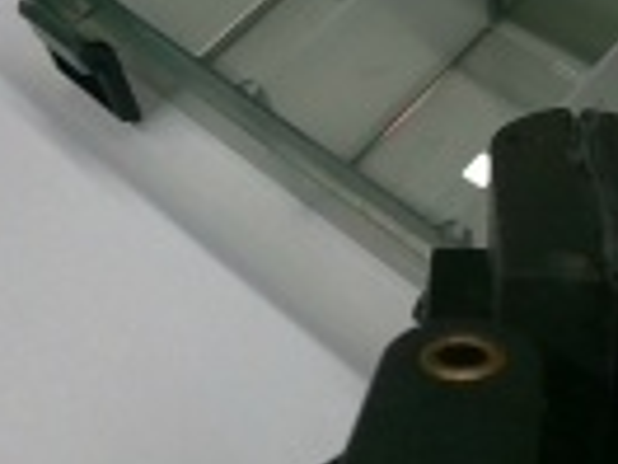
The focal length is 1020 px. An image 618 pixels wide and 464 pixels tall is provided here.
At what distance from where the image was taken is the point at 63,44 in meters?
0.219

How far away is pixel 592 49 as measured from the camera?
0.210 metres

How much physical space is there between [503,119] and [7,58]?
0.124 meters

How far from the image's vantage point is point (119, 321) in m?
0.217

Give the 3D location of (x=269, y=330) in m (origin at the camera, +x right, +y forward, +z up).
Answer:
(-0.007, 0.207, -0.019)

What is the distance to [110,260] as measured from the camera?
0.736 ft

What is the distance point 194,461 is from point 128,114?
0.080 metres

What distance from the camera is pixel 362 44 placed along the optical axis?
19.8 cm

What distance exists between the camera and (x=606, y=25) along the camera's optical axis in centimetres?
19.8

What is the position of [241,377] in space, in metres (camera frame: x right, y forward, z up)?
(-0.012, 0.204, -0.027)

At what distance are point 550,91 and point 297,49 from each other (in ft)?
0.206

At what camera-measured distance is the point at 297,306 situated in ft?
0.682

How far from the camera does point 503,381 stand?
0.066 meters

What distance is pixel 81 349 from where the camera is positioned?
21.6 centimetres

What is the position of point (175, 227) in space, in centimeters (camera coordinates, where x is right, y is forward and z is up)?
(-2.7, 22.4, 0.2)
